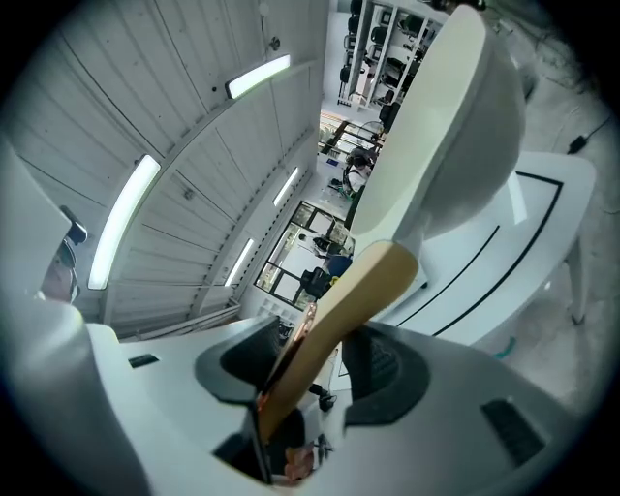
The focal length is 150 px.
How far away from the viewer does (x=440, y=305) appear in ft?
0.719

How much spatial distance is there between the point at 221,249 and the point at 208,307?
63.44 inches

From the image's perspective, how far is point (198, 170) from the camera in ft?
4.916

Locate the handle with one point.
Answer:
(338, 314)

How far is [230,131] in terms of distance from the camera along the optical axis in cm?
158.0

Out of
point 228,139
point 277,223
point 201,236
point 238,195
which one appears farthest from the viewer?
point 277,223

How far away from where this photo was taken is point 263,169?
282.4cm

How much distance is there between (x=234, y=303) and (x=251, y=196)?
291.3 centimetres

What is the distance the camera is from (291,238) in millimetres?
4047

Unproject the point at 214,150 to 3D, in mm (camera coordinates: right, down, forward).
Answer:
(-1281, -1299, 1555)

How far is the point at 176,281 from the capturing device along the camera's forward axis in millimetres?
1898

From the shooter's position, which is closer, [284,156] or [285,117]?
[285,117]

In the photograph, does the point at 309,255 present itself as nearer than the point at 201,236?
No

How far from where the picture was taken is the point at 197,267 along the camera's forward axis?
2.285 metres

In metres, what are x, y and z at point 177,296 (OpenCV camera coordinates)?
(-2.350, 0.888, 2.007)

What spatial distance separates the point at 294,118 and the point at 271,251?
337.5 centimetres

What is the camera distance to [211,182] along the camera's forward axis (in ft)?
5.941

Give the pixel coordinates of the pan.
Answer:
(447, 125)

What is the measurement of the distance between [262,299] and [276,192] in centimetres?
292.4
